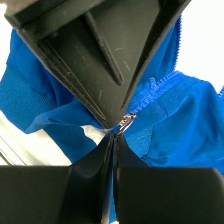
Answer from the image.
- Distance of the slider at (127, 122) from the lens (inches)? Use a full sentence.
- The distance from the camera to the slider at (127, 122) is 5.6 inches.
- Please determine how far apart point (74, 103) and point (121, 135) are. (in inches) Use a full sentence.
- Point (74, 103) and point (121, 135) sit about 1.6 inches from each other.
- How far does the slider at (127, 122) sit from point (162, 133) (inches)? Use a full sentence.
- Point (162, 133) and the slider at (127, 122) are 2.8 inches apart.
- How far does point (62, 76) lie from the point of view of this shot (inches)? Use a full sentence.
- Relative to the camera, point (62, 76) sits at a depth of 3.2 inches.
- Guess how far point (128, 80) is from the lens. (in inches) Use a full sentence.
- Looking through the camera, point (128, 80) is about 4.1 inches away.
